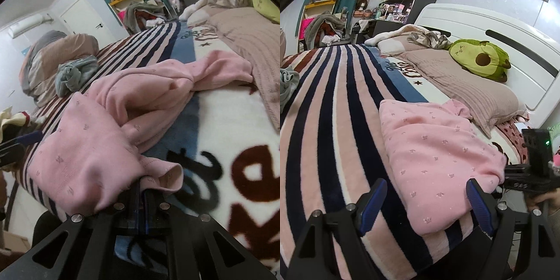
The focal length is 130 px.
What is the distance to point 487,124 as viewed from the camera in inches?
13.66

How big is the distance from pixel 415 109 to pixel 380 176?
0.13 meters

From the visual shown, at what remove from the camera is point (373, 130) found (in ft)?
0.79

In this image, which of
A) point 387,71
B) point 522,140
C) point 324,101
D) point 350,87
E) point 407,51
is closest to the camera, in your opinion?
point 324,101

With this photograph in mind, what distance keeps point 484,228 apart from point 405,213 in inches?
4.48

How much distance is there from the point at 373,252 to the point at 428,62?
68.1cm

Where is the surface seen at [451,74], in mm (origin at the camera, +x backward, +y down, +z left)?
(-485, -272, -127)

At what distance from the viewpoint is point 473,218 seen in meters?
0.18

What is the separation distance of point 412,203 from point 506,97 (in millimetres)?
496

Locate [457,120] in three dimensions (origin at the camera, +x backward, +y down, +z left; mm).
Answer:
(-218, -33, -63)

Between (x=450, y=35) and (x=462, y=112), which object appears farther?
(x=450, y=35)

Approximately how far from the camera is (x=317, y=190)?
13.0 centimetres

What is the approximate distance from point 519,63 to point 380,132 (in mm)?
806

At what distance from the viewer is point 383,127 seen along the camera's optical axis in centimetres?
21.4

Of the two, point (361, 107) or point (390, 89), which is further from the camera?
point (390, 89)

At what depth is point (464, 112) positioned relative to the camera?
1.109 ft

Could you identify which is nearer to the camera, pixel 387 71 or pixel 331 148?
pixel 331 148

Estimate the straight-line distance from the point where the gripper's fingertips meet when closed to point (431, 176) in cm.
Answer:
1.6

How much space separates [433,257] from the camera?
0.13 meters

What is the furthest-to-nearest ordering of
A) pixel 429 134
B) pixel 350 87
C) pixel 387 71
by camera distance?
pixel 387 71
pixel 350 87
pixel 429 134

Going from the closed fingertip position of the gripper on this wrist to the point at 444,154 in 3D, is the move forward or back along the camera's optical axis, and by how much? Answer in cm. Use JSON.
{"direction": "forward", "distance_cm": 3.9}

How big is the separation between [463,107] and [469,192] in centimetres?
28.7

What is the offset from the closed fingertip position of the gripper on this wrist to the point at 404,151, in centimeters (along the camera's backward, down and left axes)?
(-3.6, -2.6, 2.6)

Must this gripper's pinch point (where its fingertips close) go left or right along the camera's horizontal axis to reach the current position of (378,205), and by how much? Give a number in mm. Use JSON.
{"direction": "left", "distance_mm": 40}

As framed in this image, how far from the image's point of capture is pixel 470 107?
14.69 inches

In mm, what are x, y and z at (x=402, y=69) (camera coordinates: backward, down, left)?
(-545, -324, 82)

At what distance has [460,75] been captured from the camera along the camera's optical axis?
48.9 cm
